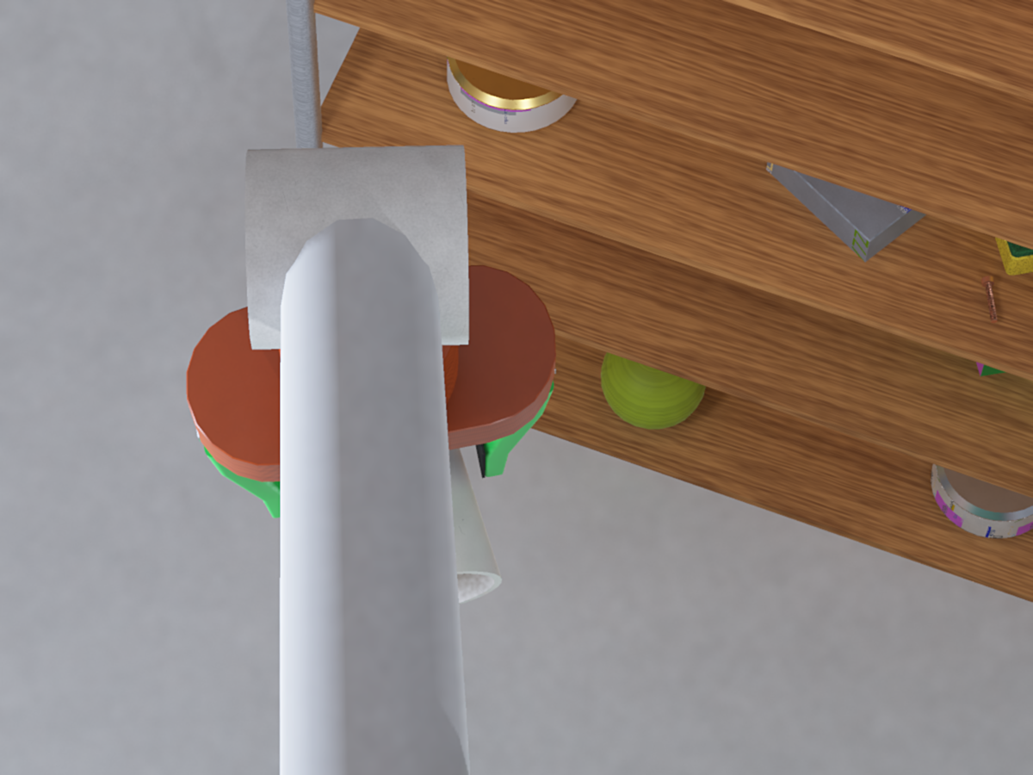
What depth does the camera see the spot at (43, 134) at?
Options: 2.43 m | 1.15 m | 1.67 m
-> 2.43 m
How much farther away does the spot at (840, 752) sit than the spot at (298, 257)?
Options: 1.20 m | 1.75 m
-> 1.20 m
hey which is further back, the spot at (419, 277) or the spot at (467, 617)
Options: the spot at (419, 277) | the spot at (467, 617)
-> the spot at (467, 617)
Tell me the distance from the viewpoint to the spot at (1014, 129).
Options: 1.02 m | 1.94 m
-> 1.94 m
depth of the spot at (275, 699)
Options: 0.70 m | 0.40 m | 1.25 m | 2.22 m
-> 2.22 m
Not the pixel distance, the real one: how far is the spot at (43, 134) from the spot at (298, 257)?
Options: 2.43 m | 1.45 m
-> 1.45 m
